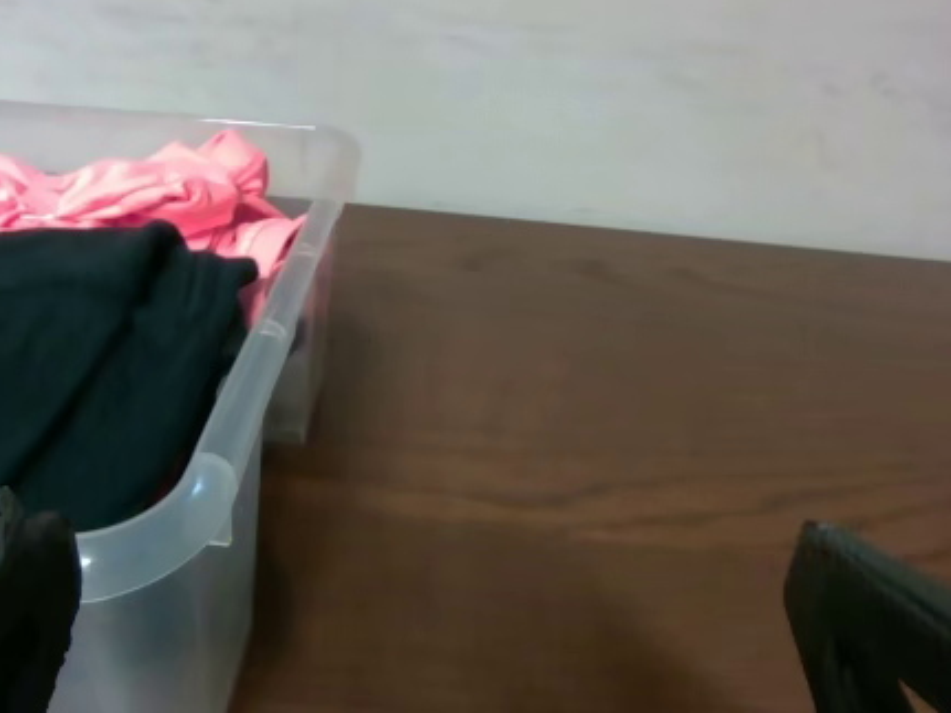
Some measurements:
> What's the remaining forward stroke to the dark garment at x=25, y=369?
~10.0 centimetres
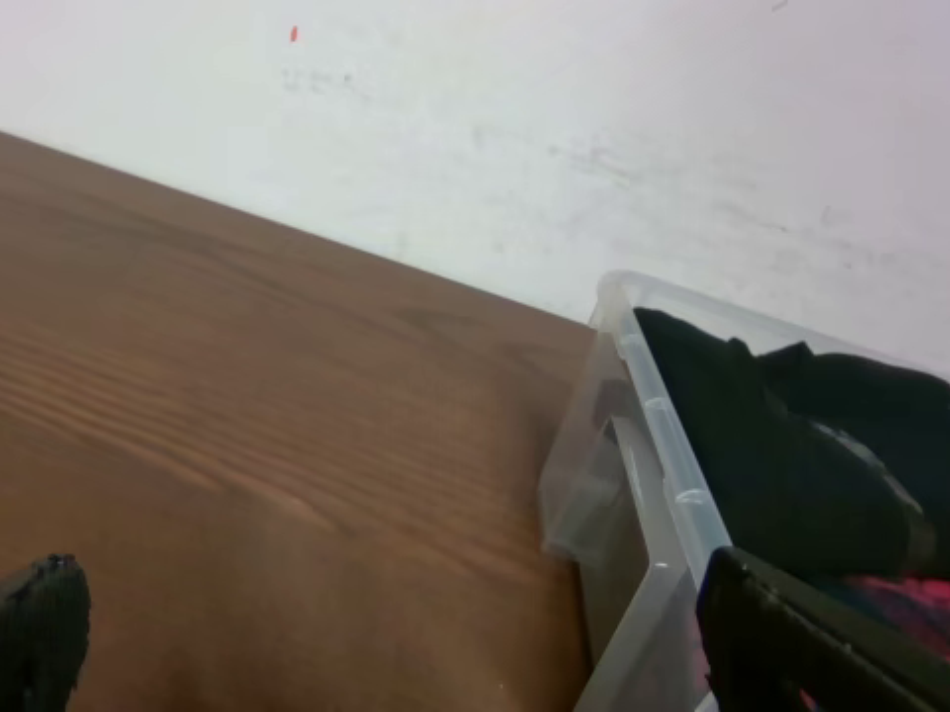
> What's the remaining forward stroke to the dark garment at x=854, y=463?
~14.0 centimetres
